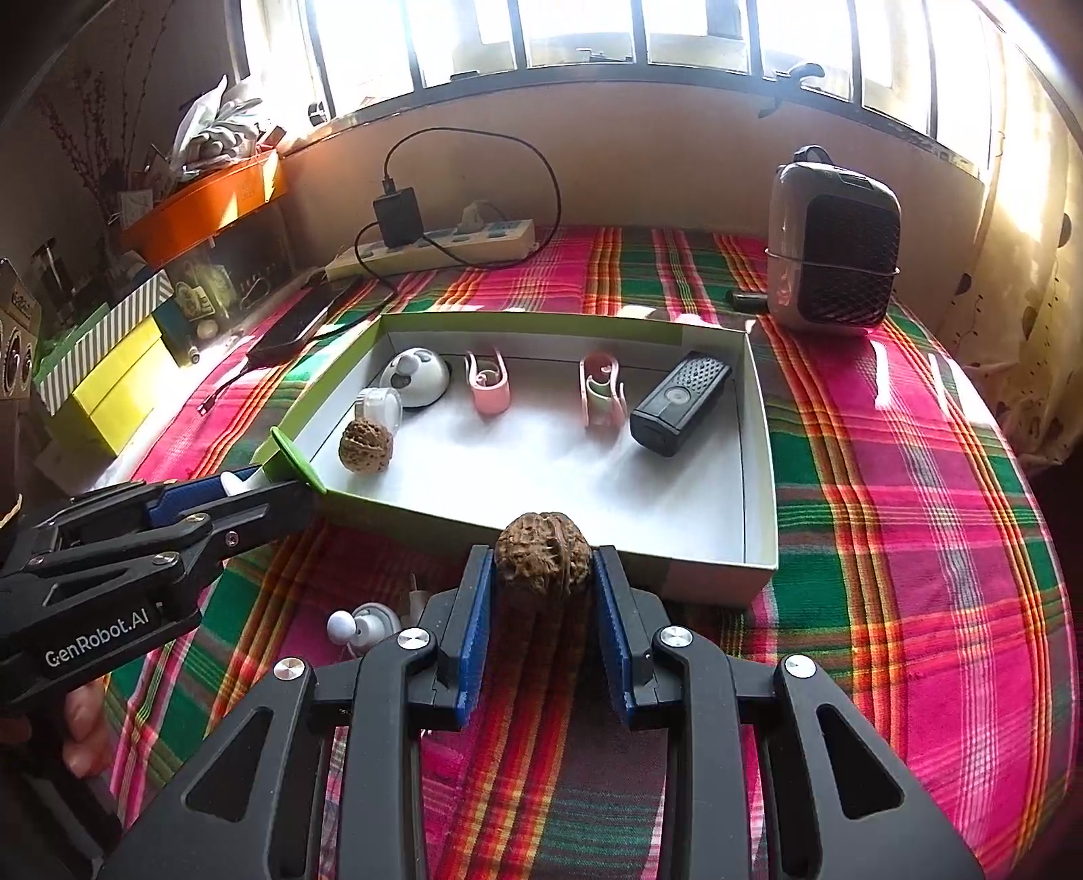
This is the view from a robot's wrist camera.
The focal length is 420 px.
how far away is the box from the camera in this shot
Close to 16 cm.
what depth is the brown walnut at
The brown walnut sits about 11 cm away.
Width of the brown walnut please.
3 cm, roughly.
